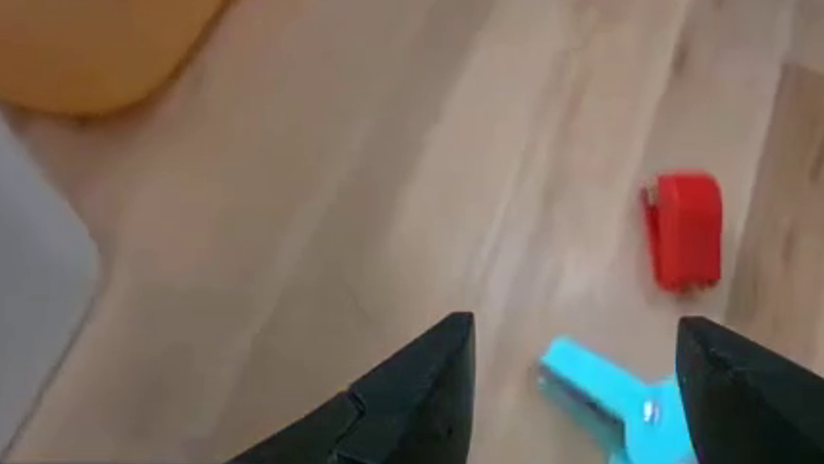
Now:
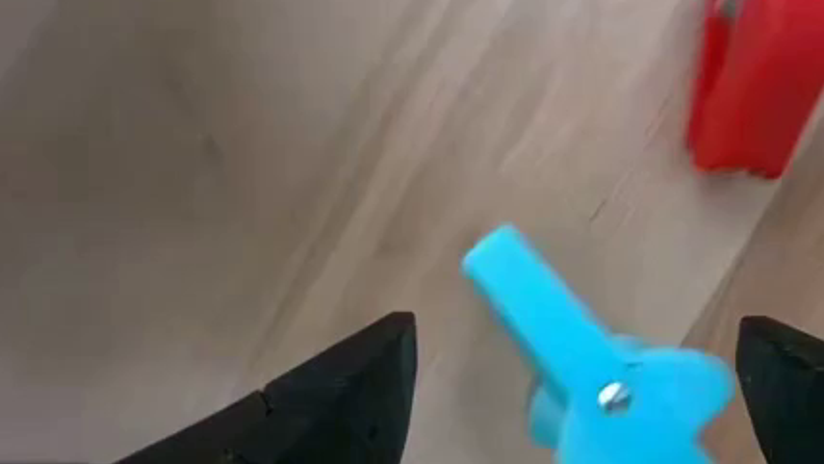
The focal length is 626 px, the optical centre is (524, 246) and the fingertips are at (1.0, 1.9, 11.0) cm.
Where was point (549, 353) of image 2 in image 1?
[605, 391]
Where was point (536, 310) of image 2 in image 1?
[591, 371]
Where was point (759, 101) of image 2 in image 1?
[686, 238]
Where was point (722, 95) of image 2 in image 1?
[666, 242]
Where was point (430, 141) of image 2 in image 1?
[504, 306]
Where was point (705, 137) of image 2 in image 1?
[665, 268]
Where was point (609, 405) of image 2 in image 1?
[651, 418]
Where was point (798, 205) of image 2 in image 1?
[745, 303]
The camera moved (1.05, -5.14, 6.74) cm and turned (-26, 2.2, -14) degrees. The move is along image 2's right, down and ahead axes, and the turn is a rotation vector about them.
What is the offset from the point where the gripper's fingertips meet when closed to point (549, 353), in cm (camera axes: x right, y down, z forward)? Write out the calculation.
Same point in image 1: (605, 391)
Lens distortion: small
Without the rotation = (605, 391) rotated by (26, -2.2, 14) degrees = (578, 117)
Disparity in y = 117 - 353 = -236 px
Pixels from centre = 117 - 246 = -129 px
Depth = (focal length × move down - pixels from centre × move ahead) / disparity = (626 × (-5.14) - (-129) × 6.74) / (-236) = (-3217.64 - (-869.46)) / (-236) = -2348.18 / (-236) = 9.9 cm
Right of the camera = (x - centre x) × depth / focal length = (549 - 524) × 9.9 / 626 = 0.4 cm
Down from the camera = (y - centre y) × depth / focal length = (353 - 246) × 9.9 / 626 = 1.7 cm
Offset = (right, down, depth) - fingertips = (0.4, 1.7, 9.9) - (1.0, 1.9, 11.0) = (-0.6, -0.2, -1.1) cm
Is that point where the fingertips would close? yes
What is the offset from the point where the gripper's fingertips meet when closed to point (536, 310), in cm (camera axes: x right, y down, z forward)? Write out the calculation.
Same point in image 1: (591, 371)
Lens distortion: small
Without the rotation = (591, 371) rotated by (26, -2.2, 14) degrees = (570, 94)
Disparity in y = 94 - 310 = -216 px
Pixels from centre = 94 - 246 = -152 px
Depth = (focal length × move down - pixels from centre × move ahead) / disparity = (626 × (-5.14) - (-152) × 6.74) / (-216) = (-3217.64 - (-1024.48)) / (-216) = -2193.16 / (-216) = 10.2 cm
Right of the camera = (x - centre x) × depth / focal length = (536 - 524) × 10.2 / 626 = 0.2 cm
Down from the camera = (y - centre y) × depth / focal length = (310 - 246) × 10.2 / 626 = 1.0 cm
Offset = (right, down, depth) - fingertips = (0.2, 1.0, 10.2) - (1.0, 1.9, 11.0) = (-0.8, -0.9, -0.8) cm
Is that point where the fingertips would close? maybe
